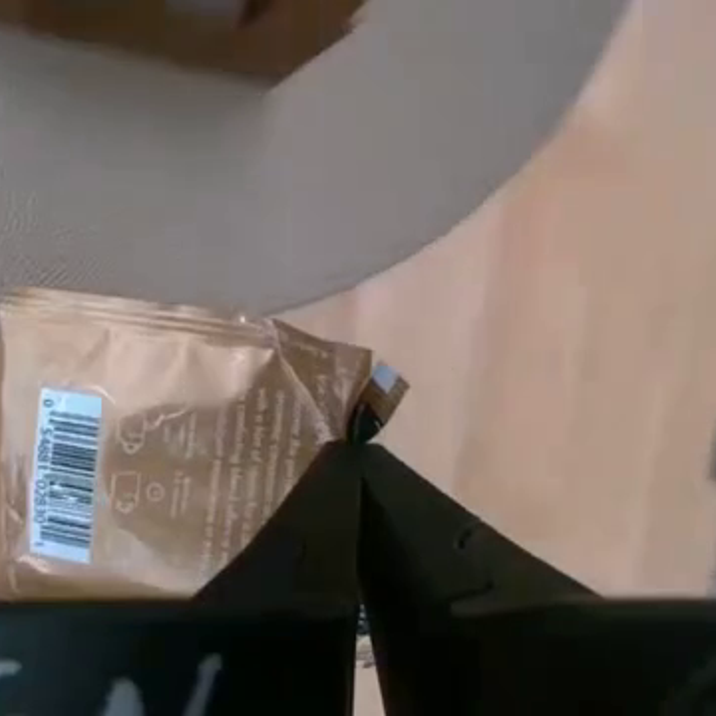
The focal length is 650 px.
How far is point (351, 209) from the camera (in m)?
0.179
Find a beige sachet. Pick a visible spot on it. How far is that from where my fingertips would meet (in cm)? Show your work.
Where the fingertips would meet: pixel (357, 476), depth ≈ 11.0 cm
Beige sachet: pixel (176, 404), depth ≈ 10.0 cm
Forward = object depth - fingertip depth = 10.0 - 11.0 = -1.0 cm
Right of the fingertips ≈ -2.9 cm
Down from the fingertips ≈ -1.3 cm
Straight-line distance = √(forward² + right² + down²) = √((-1.0)² + (-2.9)² + (-1.3)²) = 3.3 cm
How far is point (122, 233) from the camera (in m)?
0.156
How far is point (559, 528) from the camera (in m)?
0.228
